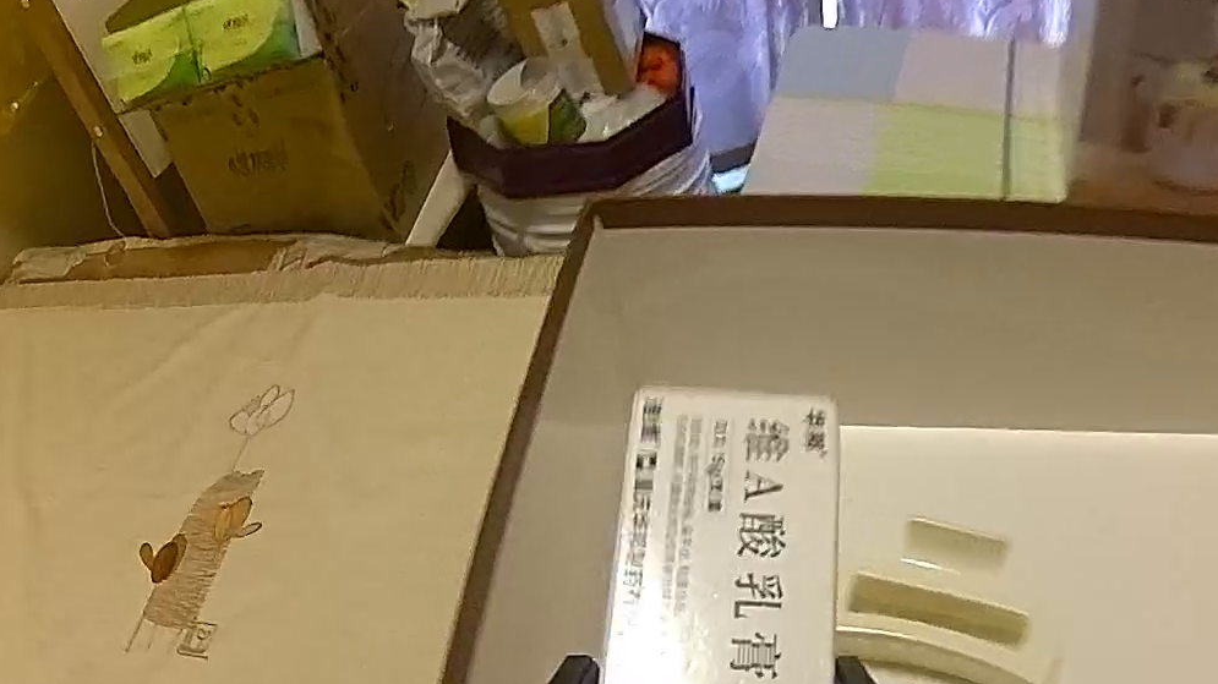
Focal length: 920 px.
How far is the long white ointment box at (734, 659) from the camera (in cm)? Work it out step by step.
Physical size ≈ 3.3 cm
Edges: (606, 652), (833, 666)
Size in pixels = √((833 - 606)² + (666 - 652)²) = 227 px
Depth = focal length × physical size / size in pixels = 920 × 3.3 / 227 = 13.4 cm
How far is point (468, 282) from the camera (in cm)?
87.5
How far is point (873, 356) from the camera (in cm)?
32.9
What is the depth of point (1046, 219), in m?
0.276
